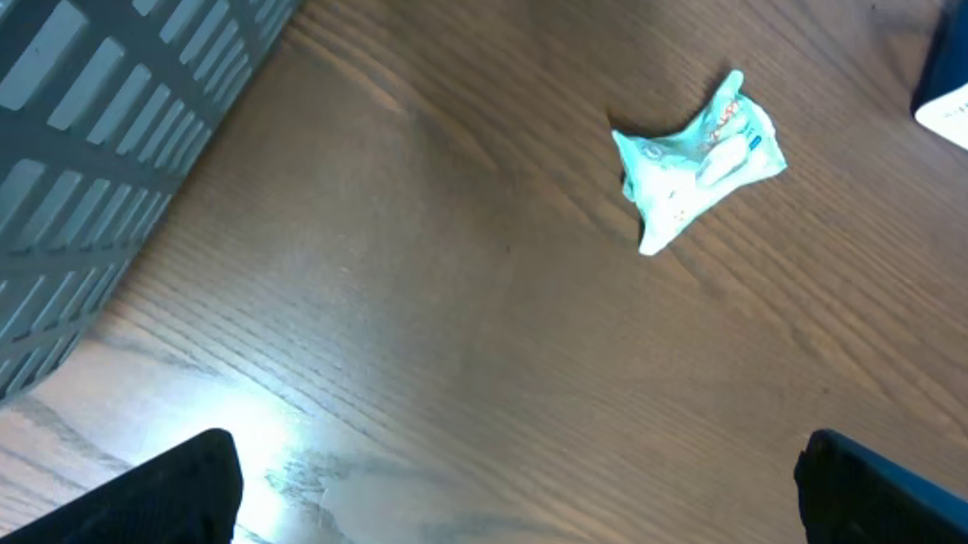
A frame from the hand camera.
Is the gripper going to be short of the teal packet even after moving 40 centimeters in the direction it points?
nope
L/R offset to the teal packet from the tips? A rough figure will do.
11 centimeters right
